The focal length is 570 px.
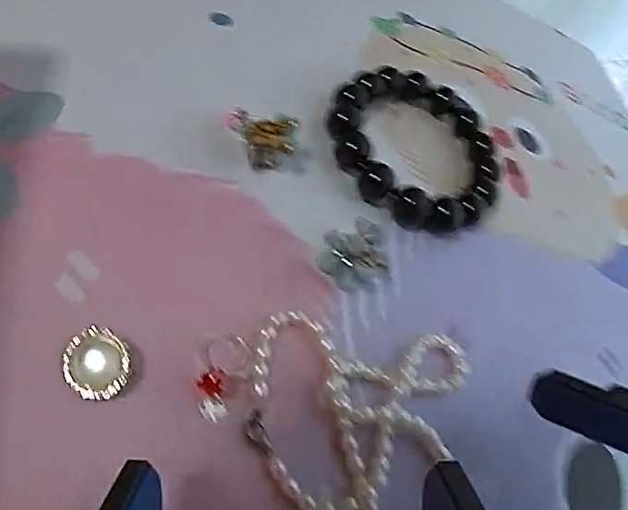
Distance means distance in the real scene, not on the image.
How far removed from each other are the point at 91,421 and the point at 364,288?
0.102 metres

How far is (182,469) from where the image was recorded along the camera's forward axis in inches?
5.54

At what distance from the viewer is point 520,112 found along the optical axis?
31.5cm

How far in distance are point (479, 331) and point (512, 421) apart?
37 mm

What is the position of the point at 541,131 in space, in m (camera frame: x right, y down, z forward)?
(0.134, -0.076, 0.314)

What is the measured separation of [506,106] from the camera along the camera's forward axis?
1.019ft

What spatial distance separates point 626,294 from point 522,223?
7.7 cm

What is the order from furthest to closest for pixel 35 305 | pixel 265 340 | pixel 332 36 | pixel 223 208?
pixel 332 36
pixel 223 208
pixel 265 340
pixel 35 305

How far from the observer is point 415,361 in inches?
7.39

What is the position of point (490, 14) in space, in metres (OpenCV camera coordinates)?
(0.130, -0.181, 0.380)

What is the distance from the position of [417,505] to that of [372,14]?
25.8cm

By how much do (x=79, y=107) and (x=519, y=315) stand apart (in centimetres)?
18.9

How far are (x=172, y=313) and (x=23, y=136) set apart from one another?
8.4 cm

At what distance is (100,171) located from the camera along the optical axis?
180 millimetres

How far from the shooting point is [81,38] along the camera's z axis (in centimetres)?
20.9

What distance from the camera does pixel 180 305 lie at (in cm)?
16.6

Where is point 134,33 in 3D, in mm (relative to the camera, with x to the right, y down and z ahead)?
(-74, -96, 221)

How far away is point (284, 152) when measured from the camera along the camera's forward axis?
7.93 inches

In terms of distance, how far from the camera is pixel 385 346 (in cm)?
18.8

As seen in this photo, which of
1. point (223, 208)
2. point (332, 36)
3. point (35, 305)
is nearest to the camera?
point (35, 305)

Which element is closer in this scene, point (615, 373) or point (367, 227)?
point (367, 227)

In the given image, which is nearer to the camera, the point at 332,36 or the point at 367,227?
the point at 367,227

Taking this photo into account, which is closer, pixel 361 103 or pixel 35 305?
pixel 35 305
